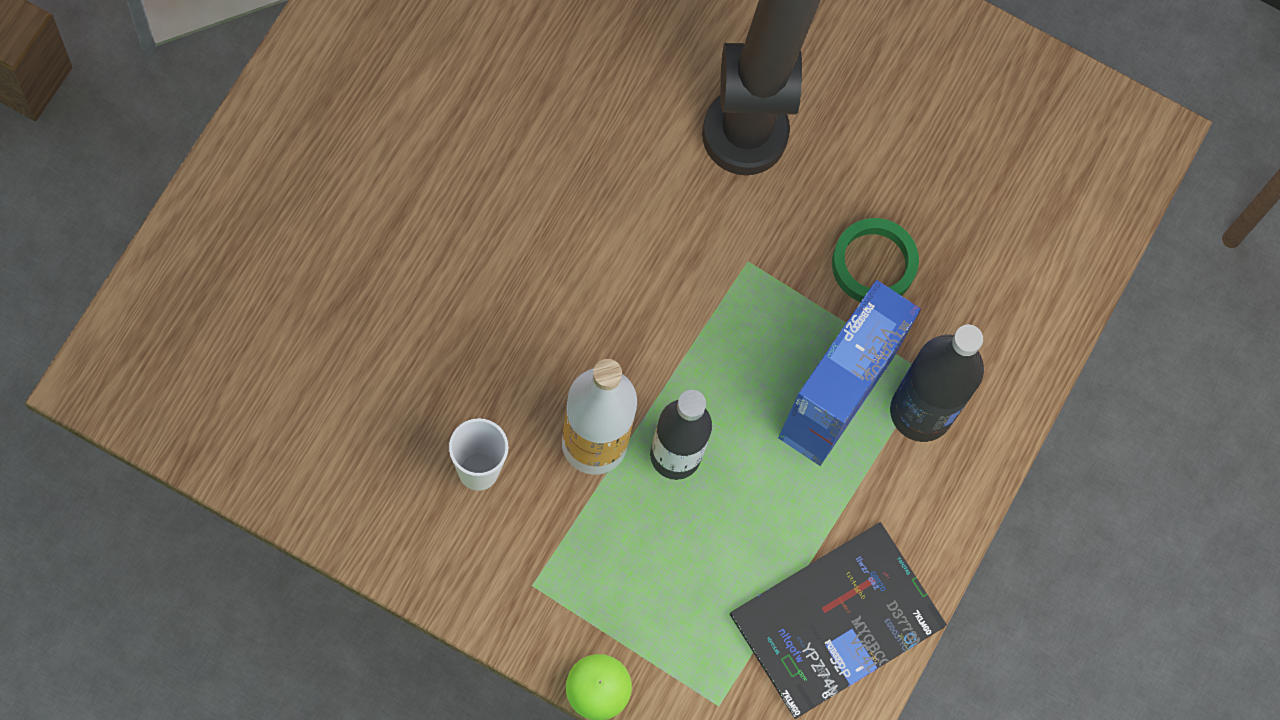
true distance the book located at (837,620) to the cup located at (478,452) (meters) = 0.45
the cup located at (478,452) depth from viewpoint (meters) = 3.02
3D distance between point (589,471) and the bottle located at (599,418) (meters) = 0.20
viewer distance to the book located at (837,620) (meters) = 2.99
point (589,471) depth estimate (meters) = 3.02
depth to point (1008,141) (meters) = 3.18
